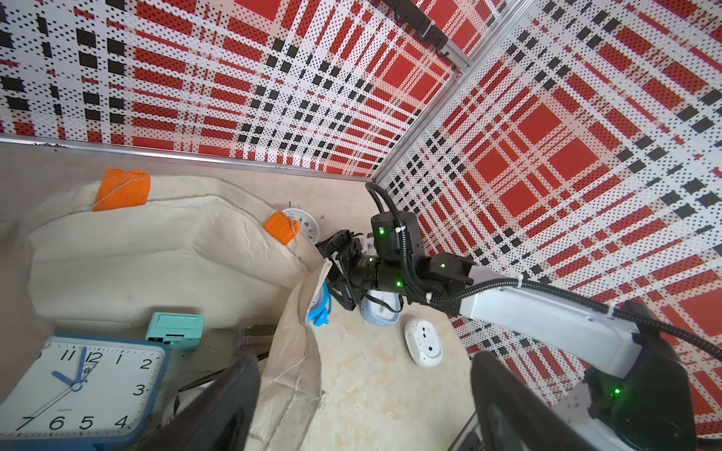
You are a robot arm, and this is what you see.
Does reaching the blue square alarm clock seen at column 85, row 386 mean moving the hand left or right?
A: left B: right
A
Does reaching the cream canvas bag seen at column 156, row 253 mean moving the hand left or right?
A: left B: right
A
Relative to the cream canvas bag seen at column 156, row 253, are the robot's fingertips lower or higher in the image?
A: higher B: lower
B
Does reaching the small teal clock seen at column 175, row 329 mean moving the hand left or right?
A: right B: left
B
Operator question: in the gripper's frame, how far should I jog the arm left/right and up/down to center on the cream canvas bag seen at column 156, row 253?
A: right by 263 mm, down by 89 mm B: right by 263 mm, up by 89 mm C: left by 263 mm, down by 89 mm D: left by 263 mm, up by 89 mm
C
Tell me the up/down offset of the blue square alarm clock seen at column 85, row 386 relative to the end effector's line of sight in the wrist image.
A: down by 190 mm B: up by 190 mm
A
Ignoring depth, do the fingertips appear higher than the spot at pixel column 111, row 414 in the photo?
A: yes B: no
A
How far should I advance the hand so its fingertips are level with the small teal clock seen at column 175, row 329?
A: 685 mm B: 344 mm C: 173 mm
C
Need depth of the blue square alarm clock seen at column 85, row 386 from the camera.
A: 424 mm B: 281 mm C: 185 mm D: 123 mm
B
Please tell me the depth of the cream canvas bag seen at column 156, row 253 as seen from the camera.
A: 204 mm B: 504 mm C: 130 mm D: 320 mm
D
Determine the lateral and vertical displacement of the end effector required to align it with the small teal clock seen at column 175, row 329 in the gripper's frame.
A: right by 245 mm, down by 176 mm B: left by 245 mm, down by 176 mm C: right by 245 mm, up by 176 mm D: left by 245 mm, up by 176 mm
B
